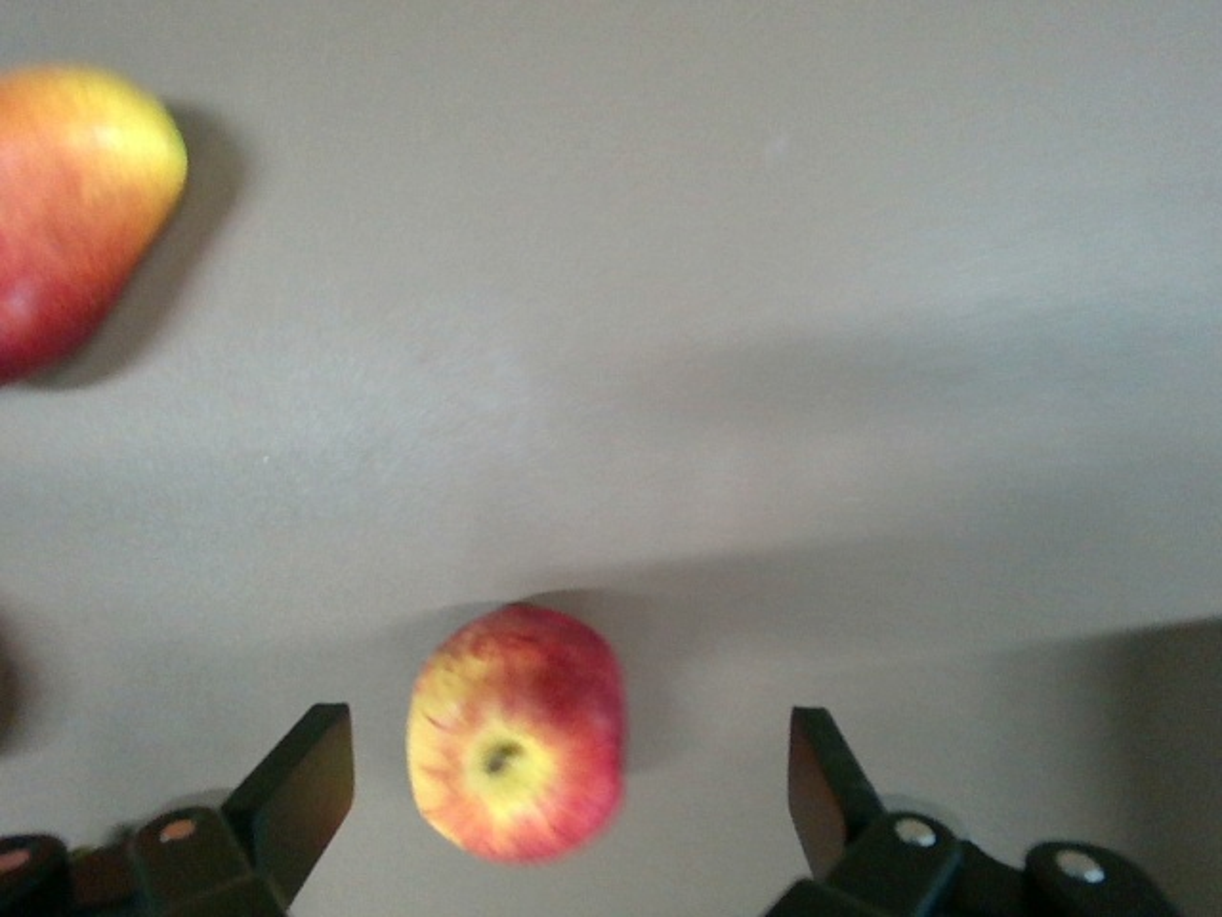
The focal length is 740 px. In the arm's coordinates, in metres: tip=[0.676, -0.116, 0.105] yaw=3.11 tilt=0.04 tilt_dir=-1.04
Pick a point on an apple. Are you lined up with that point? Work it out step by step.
Apple: pixel (516, 721)
Spot straight below the gripper: (586, 668)
Offset right in the picture ≈ -0.020 m
Offset up in the picture ≈ -0.011 m
Picture right, in the arm's axes = (cos(yaw), sin(yaw)) = (cos(3.11), sin(3.11)) = (-1.000, 0.032)
Picture up, in the arm's axes = (-sin(yaw), cos(yaw)) = (-0.032, -1.000)
Move = offset right × picture right + offset up × picture up = -0.020 × (-1.000, 0.032) + (-0.011) × (-0.032, -1.000) = (0.020, 0.010) m
Goal = tip + move = (0.676, -0.116) + (0.020, 0.010) = (0.696, -0.106) m
Length of the move = √(0.020² + 0.010²) = 0.022 m
Lined up (within 0.02 m)? 0.022 ≥ 0.02, so no
